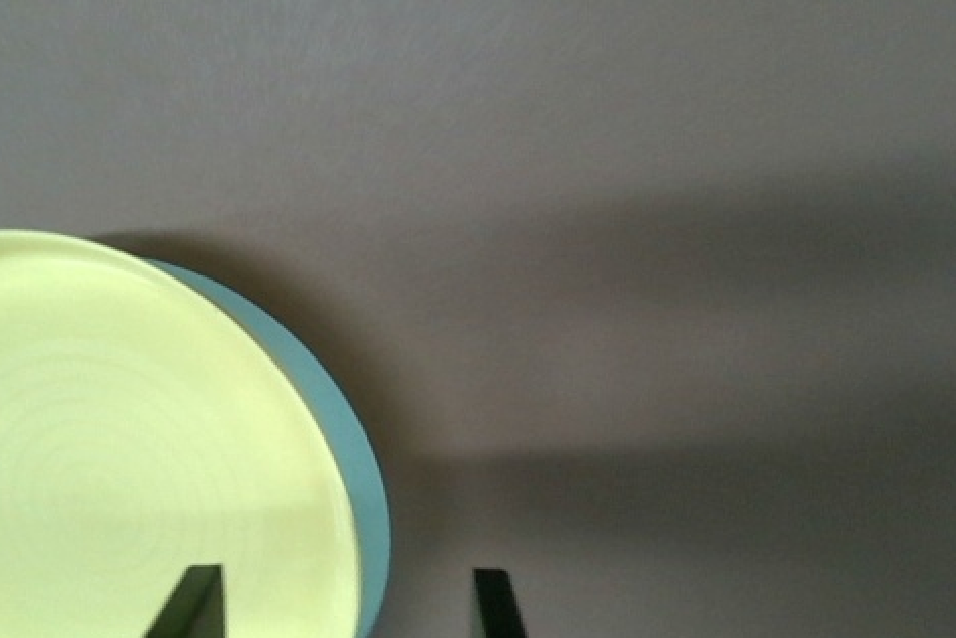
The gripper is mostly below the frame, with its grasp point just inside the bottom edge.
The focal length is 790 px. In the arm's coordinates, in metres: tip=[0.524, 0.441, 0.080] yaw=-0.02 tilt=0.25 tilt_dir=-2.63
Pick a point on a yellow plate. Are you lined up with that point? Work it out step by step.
Yellow plate: pixel (37, 430)
Where the gripper would land: (428, 446)
Gap right in the image ~ -0.131 m
Gap up in the image ~ 0.001 m
Image right, in the arm's axes = (cos(yaw), sin(yaw)) = (cos(-0.02), sin(-0.02)) = (1.000, -0.020)
Image up, in the arm's axes = (-sin(yaw), cos(yaw)) = (0.020, 1.000)
Move = gap right * image right + gap up * image up = -0.131 * (1.000, -0.020) + 0.001 * (0.020, 1.000) = (-0.131, 0.004) m
New position = tip + move = (0.524, 0.441) + (-0.131, 0.004) = (0.393, 0.445) m
Length of the move = sqrt((-0.131)**2 + 0.004**2) = 0.131 m
Lined up (within 0.02 m)? 0.131 >= 0.02, so no
